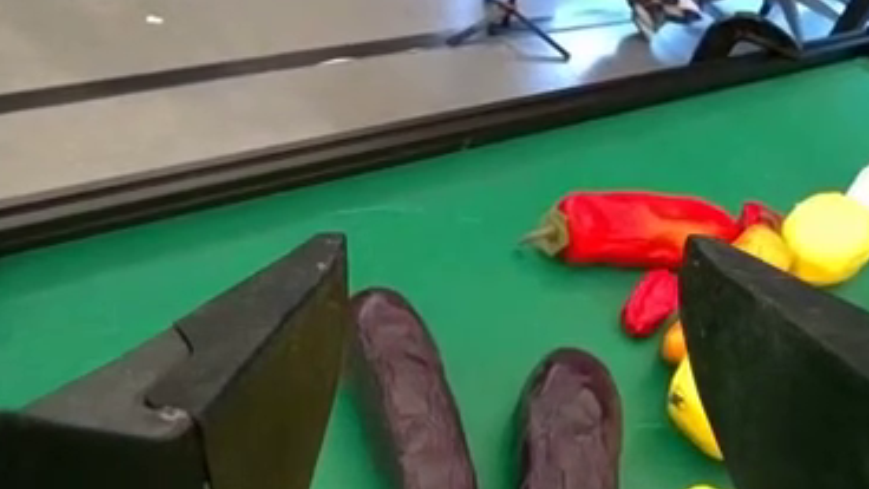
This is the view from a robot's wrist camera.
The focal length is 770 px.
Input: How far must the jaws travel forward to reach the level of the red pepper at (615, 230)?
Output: It's 26.4 cm.
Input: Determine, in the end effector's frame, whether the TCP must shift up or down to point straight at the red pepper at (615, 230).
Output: The gripper should go down.
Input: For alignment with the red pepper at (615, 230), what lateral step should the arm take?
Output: Estimate: 8.5 cm to the right.
